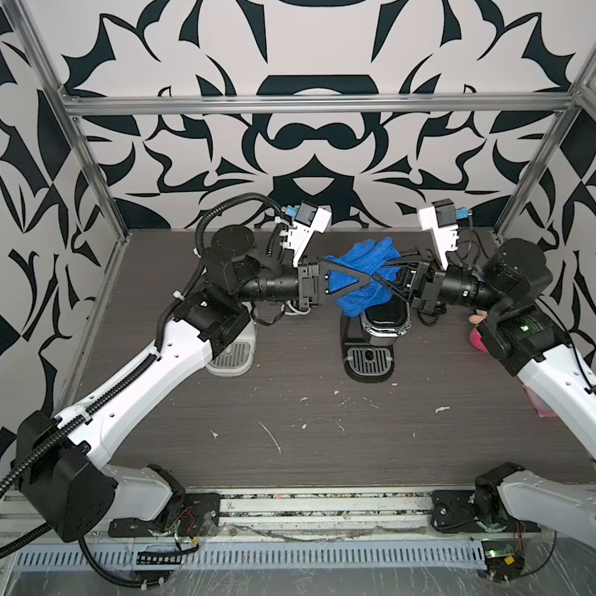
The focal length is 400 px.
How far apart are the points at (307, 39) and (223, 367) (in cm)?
73.8
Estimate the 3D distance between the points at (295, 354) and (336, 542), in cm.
38.6
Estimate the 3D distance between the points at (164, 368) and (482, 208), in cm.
107.1
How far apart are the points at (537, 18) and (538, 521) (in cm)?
92.2
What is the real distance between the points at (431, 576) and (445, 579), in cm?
2.4
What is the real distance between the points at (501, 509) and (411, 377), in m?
0.313
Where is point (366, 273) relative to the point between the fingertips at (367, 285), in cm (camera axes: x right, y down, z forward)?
-0.5, -1.9, -1.3
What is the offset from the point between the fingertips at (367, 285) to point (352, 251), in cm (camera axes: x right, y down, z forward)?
-2.4, -4.9, -1.4
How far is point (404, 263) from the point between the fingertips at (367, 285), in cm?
6.5
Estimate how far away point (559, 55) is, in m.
0.881
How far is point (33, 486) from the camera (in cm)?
42.1
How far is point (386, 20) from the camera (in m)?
0.814
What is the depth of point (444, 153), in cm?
106.7
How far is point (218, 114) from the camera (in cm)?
97.2
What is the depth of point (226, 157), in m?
1.068
